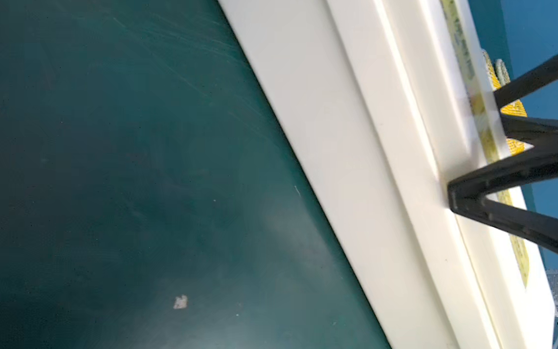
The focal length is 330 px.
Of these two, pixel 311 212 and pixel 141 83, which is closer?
pixel 141 83

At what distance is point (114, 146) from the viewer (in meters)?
0.143

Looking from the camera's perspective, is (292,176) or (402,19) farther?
(292,176)

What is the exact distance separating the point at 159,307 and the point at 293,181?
0.097 metres

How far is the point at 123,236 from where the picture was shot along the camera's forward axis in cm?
13.8

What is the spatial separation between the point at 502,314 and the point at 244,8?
0.641ft

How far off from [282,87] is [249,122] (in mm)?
25

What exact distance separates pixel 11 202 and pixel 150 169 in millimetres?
48

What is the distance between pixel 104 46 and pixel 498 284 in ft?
0.675

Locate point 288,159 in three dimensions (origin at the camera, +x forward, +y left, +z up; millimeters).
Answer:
(199, -6, 7)

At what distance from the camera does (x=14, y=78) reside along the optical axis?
5.02 inches

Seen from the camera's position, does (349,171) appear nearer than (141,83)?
No

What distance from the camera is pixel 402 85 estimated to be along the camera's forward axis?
0.461 ft

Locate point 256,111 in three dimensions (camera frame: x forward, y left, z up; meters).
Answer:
(0.191, 0.012, 0.032)

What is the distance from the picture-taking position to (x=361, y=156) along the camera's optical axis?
0.169 m

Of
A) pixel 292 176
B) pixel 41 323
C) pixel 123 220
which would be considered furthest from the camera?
pixel 292 176

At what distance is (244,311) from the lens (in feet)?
0.535

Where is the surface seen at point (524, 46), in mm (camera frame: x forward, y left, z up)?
(559, -423, 203)

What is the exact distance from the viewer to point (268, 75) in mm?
183

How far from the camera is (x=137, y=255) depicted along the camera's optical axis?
0.456ft

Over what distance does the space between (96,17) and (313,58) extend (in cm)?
9.3

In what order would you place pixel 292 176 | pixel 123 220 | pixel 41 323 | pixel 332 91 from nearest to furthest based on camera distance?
1. pixel 41 323
2. pixel 123 220
3. pixel 332 91
4. pixel 292 176

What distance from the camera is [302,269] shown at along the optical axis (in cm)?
19.1
